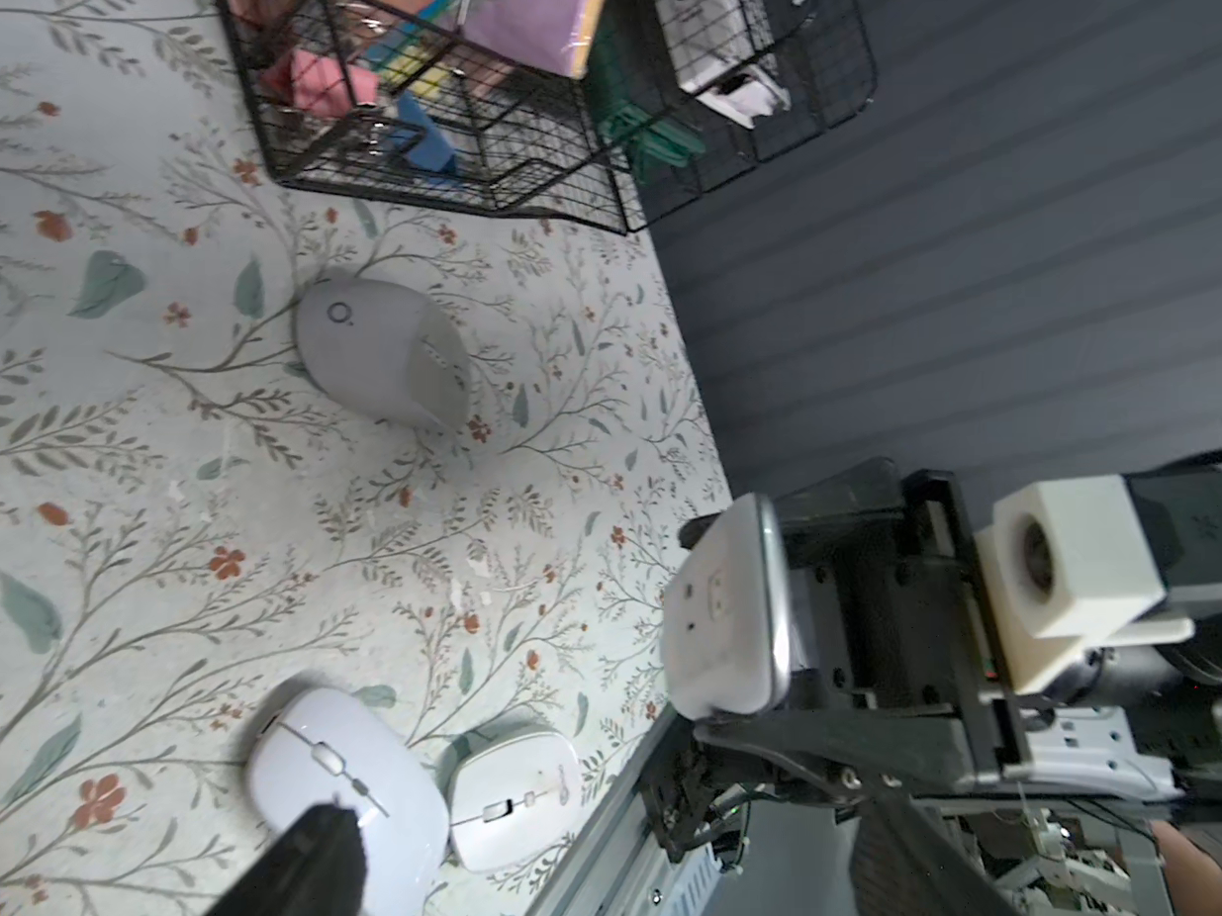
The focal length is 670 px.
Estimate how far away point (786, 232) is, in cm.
73.9
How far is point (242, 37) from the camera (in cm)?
33.9
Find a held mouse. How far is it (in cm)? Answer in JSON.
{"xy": [724, 625], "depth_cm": 19.9}
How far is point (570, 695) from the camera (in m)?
0.45
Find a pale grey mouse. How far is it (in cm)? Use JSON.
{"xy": [387, 350], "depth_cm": 33.7}
